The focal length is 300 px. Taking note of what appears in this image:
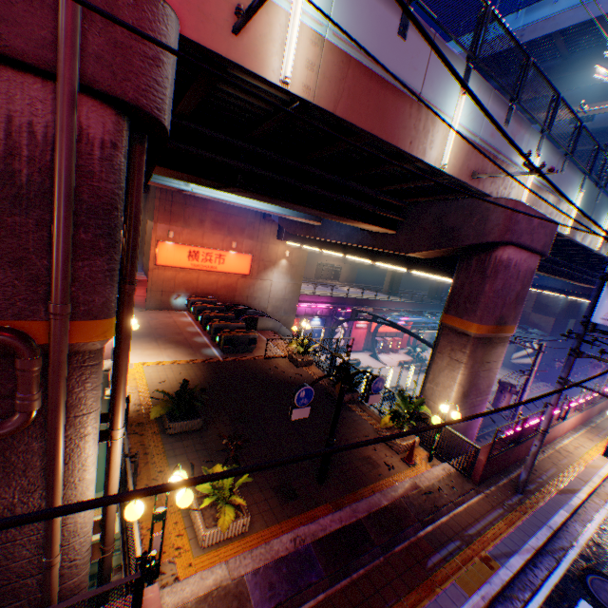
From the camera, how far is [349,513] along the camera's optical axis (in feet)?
25.6

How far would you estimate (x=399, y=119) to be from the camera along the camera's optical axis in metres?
7.12

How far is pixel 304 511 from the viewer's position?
766 cm

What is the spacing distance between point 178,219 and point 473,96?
67.2ft

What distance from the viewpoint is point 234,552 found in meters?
6.37

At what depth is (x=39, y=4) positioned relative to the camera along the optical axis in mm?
3145

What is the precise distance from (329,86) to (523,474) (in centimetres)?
1265

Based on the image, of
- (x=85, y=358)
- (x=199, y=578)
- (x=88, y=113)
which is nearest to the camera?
(x=88, y=113)

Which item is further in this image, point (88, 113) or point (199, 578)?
point (199, 578)

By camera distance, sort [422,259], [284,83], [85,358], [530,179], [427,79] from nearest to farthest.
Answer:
[85,358]
[284,83]
[427,79]
[530,179]
[422,259]

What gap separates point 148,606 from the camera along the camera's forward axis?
457 cm

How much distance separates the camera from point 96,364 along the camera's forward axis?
4547 millimetres

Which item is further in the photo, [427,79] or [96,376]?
[427,79]

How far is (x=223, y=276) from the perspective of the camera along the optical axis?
23031 mm

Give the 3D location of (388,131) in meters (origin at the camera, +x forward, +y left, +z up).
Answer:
(7.04, -1.95, 3.99)

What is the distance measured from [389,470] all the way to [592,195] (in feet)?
52.6

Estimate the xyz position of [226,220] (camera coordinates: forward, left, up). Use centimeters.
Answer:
(2198, 560, 601)

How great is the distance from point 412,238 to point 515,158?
407 cm

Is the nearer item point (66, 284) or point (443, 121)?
point (66, 284)

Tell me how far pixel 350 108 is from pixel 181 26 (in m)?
3.33

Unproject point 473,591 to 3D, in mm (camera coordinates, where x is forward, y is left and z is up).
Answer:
(6734, -3757, -6366)

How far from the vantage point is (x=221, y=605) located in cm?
546

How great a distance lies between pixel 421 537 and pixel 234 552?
4.77 metres
